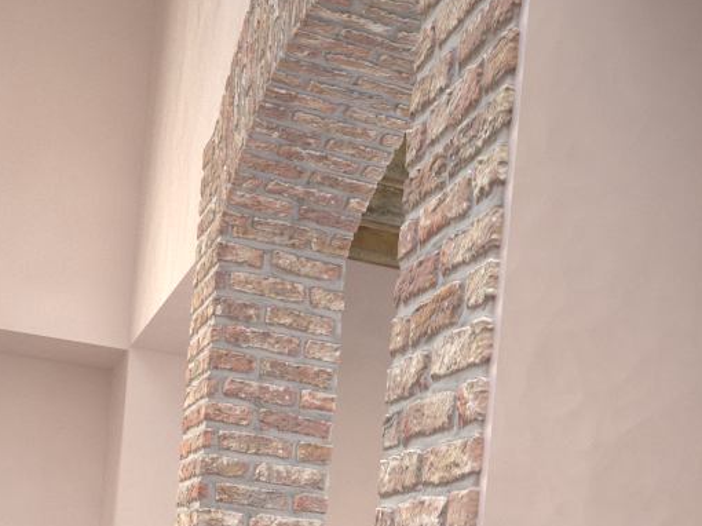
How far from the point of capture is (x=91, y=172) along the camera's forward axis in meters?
6.31

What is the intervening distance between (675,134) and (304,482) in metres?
2.25

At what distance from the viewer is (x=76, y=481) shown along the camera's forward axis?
6.62 metres

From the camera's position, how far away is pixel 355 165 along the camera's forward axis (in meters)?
3.81

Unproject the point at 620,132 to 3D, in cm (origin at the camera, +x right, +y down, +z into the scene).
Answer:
(38, -18, 186)

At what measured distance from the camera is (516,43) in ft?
6.12

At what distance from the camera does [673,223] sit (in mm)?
1859

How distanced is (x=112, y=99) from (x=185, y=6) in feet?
3.59

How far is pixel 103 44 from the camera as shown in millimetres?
6454

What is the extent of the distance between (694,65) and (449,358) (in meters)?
0.54

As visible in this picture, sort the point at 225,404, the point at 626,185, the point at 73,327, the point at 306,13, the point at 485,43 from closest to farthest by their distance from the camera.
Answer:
the point at 626,185, the point at 485,43, the point at 306,13, the point at 225,404, the point at 73,327

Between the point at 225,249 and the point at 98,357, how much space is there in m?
2.67

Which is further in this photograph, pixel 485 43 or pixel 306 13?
pixel 306 13

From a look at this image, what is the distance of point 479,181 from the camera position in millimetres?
1883

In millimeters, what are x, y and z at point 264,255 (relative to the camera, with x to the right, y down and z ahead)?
(-255, -13, 4012)

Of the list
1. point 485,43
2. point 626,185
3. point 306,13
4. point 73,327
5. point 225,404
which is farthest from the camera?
point 73,327

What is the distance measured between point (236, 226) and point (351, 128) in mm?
539

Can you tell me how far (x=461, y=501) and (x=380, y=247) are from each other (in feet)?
13.9

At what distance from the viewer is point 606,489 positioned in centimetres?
174

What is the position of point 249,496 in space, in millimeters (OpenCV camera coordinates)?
(-317, 681, 3825)

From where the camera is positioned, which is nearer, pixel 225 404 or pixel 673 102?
pixel 673 102

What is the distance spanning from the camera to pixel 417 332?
2.04m
